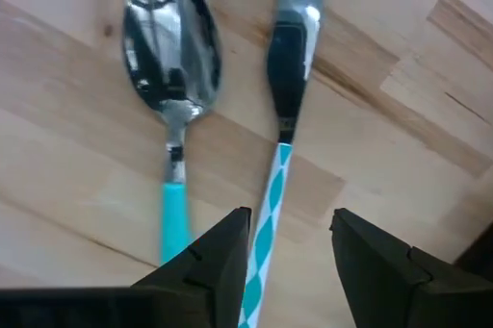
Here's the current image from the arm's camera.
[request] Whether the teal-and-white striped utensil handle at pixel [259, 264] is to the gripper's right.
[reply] no
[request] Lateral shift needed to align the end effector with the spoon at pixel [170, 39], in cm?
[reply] It's 4.6 centimeters left.
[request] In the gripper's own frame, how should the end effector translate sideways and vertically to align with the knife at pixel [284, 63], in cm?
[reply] Move 0.3 centimeters left and 5.3 centimeters up.
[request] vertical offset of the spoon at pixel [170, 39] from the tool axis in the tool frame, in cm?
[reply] It's 6.2 centimeters up in the gripper's frame.
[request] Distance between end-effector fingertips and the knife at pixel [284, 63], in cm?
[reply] The gap is 6.7 centimeters.
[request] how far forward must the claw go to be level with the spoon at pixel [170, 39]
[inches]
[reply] The spoon at pixel [170, 39] is 1.2 inches ahead.
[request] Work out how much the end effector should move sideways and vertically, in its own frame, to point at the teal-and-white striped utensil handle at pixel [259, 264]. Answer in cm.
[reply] Shift 1.5 centimeters left and 5.1 centimeters down.
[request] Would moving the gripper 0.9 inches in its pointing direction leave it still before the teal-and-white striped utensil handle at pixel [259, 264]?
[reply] yes
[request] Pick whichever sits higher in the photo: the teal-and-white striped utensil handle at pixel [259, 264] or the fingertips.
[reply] In the photo, the fingertips appear higher than the teal-and-white striped utensil handle at pixel [259, 264].
